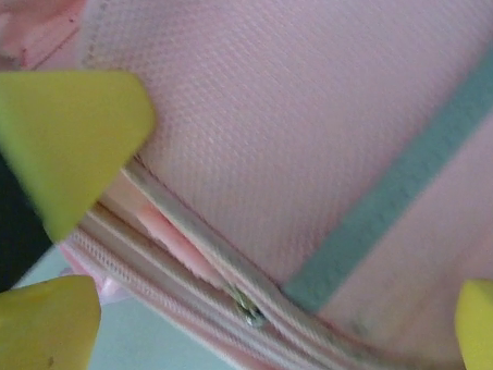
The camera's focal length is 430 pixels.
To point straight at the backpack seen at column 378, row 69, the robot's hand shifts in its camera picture up.
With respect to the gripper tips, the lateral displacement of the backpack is 0.9 inches to the right.
